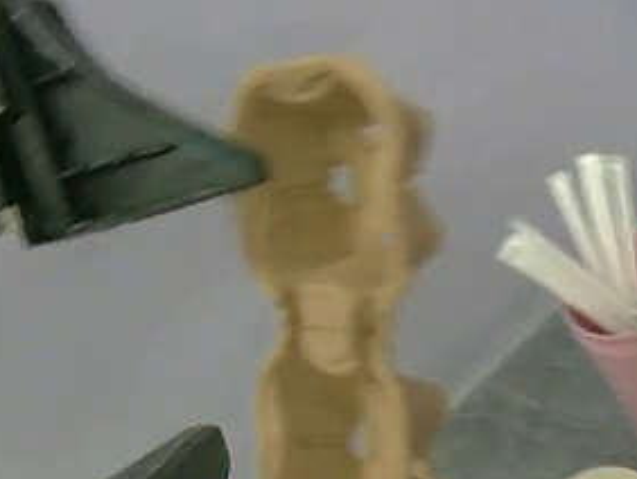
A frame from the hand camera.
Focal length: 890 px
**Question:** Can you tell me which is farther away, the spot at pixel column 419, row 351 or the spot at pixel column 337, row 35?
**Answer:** The spot at pixel column 419, row 351

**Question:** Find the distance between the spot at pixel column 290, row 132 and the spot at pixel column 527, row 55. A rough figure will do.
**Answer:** Approximately 526 millimetres

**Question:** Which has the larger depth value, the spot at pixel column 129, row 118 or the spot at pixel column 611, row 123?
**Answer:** The spot at pixel column 611, row 123

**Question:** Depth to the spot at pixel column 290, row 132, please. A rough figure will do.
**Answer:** Approximately 378 millimetres

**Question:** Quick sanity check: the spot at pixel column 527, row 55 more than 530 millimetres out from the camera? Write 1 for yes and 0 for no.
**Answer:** 1

